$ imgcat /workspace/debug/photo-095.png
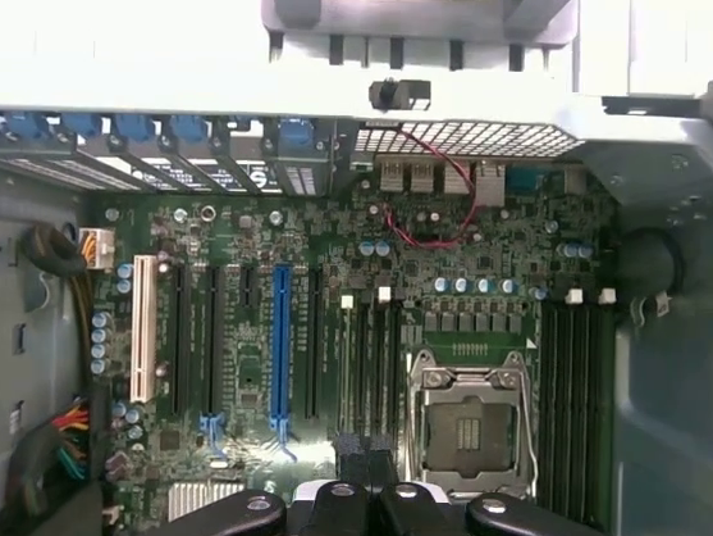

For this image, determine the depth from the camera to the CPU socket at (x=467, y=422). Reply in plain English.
31.1 cm.
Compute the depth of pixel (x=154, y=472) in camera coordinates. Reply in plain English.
30.3 cm or so.
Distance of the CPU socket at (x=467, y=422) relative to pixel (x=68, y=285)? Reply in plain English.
Roughly 25.2 cm in a straight line.
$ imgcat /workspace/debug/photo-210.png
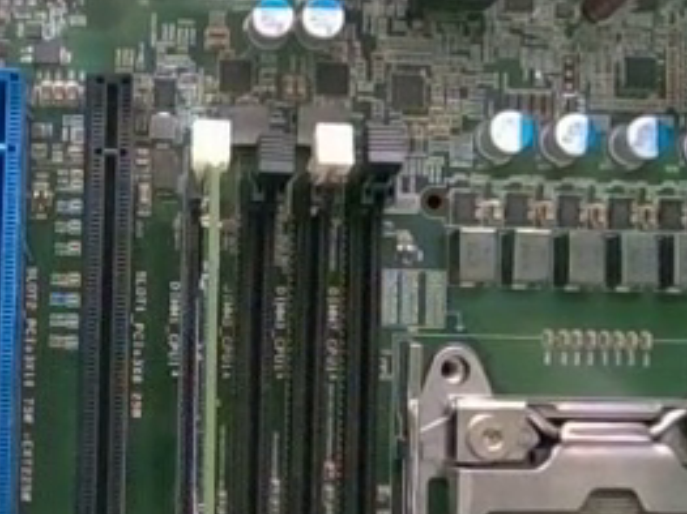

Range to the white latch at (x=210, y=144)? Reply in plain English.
The white latch at (x=210, y=144) sits about 17.9 cm away.
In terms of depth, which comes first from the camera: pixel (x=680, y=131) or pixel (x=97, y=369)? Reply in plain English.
It looks like pixel (x=97, y=369) is nearer.
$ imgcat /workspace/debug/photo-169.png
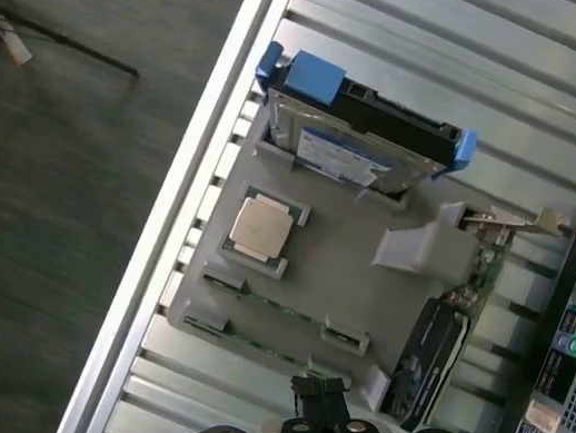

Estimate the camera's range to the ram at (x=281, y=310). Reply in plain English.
35.7 cm from the camera.
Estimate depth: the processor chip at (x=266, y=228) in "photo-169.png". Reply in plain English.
Roughly 35.6 cm.
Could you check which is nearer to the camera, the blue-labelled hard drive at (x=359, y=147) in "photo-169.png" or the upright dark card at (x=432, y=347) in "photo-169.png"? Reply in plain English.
The blue-labelled hard drive, I think.
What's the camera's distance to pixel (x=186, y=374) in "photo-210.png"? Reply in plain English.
Around 19.4 cm.
